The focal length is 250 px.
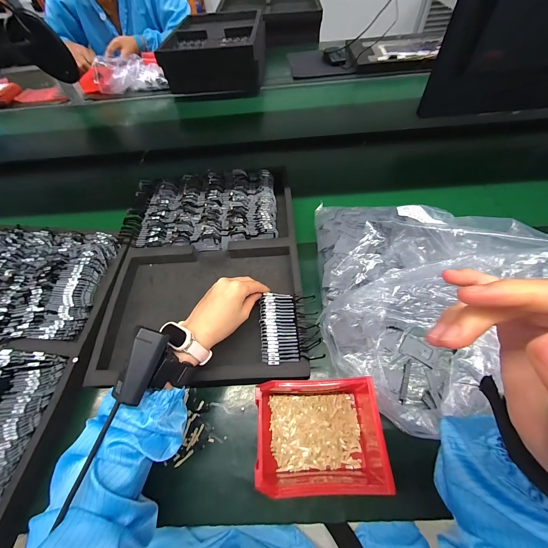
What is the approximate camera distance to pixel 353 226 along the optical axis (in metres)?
0.428

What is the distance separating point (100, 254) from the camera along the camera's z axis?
0.452m

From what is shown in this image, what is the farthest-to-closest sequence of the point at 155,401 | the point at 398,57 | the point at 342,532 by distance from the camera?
the point at 398,57 > the point at 342,532 > the point at 155,401

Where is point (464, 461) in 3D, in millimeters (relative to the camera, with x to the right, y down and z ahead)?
(162, 159, 214)

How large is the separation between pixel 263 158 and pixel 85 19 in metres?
0.935

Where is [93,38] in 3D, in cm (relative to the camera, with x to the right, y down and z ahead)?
(-75.8, -98.5, 106.1)

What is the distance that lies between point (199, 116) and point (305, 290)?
0.766m

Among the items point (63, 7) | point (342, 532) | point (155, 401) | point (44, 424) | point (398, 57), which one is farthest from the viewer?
point (63, 7)

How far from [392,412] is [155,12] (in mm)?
1517

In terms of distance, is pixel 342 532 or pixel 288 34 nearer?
pixel 342 532

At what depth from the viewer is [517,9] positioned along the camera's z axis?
433 millimetres

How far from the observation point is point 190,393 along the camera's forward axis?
1.184 ft

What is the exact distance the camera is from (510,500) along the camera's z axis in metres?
0.183

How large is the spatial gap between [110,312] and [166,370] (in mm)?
188

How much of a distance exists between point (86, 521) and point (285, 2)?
1646 millimetres

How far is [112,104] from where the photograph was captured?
2.735ft

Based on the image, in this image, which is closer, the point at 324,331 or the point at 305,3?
the point at 324,331

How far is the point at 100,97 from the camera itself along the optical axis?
87.9 cm

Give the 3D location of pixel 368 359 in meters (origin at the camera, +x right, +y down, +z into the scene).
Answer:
(0.132, 0.120, 0.355)

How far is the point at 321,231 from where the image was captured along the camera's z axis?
18.32 inches

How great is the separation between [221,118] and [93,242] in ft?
2.154

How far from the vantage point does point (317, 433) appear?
0.316 meters

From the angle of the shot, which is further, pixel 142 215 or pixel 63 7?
pixel 63 7
